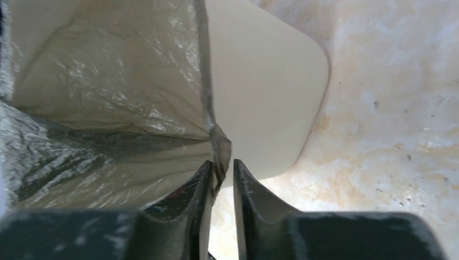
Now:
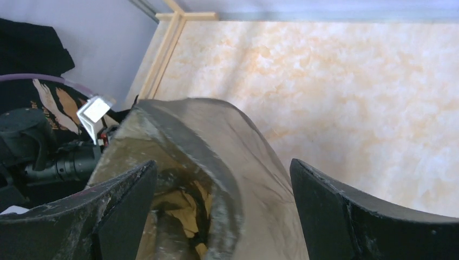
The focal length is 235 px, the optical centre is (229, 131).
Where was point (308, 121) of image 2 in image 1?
out of view
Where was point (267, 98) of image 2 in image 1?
out of view
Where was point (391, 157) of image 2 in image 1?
out of view
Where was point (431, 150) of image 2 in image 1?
out of view
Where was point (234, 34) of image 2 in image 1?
out of view
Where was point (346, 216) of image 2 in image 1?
on the gripper
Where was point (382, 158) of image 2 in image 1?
out of view
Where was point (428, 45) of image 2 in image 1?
out of view
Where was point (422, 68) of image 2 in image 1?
out of view
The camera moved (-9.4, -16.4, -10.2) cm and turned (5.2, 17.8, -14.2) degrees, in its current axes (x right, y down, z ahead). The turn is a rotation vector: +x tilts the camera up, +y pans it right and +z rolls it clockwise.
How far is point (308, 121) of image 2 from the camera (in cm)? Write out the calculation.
Same point in image 1: out of view, so can't triangulate
Depth by eye ~ 43.7 cm
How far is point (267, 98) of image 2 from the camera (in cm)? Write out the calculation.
Same point in image 1: out of view, so can't triangulate
Depth by eye ~ 49.6 cm
